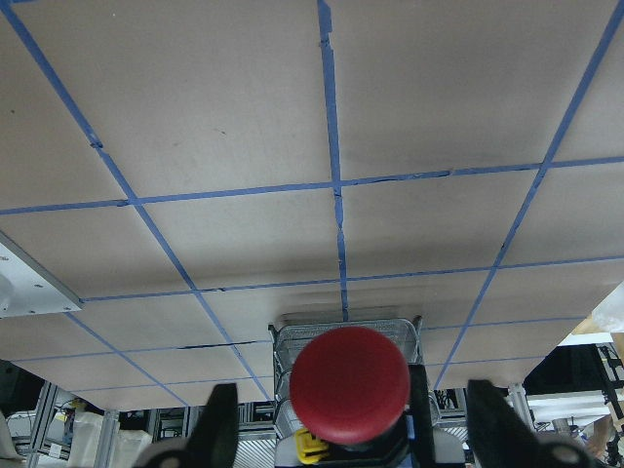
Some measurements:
the red cap near (349,378) up/down offset (gripper frame):
Up 0.014 m.
